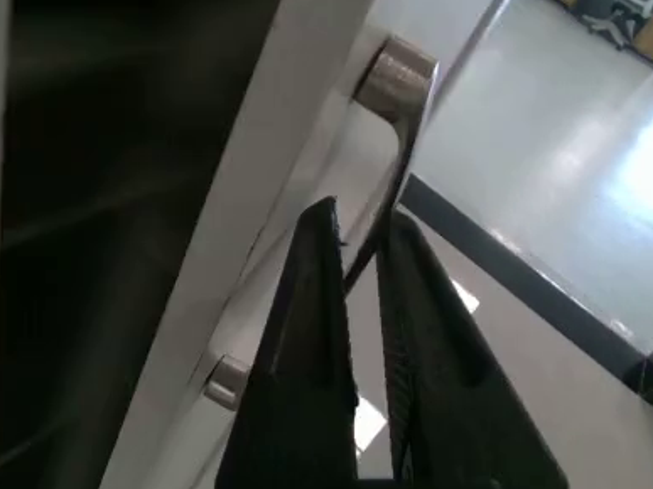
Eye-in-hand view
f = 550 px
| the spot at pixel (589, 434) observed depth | 1.308 metres |
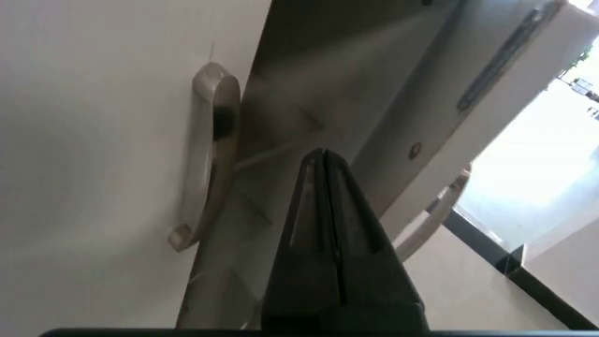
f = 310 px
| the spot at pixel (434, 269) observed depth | 1.289 metres |
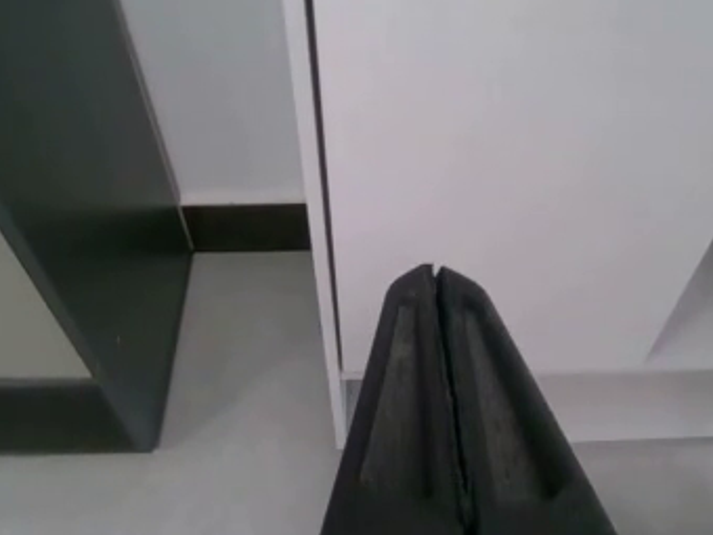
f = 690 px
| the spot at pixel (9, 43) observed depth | 0.476 metres |
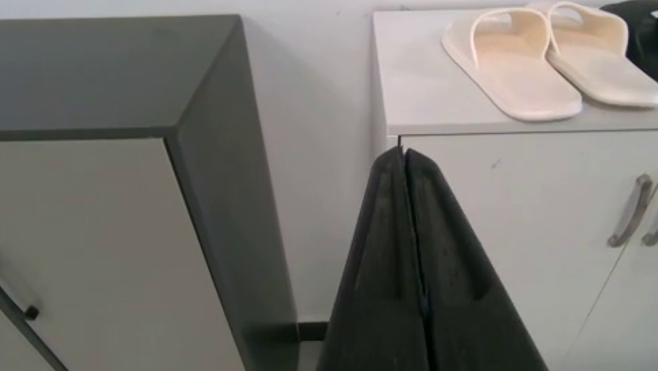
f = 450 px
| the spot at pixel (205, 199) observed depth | 0.498 metres |
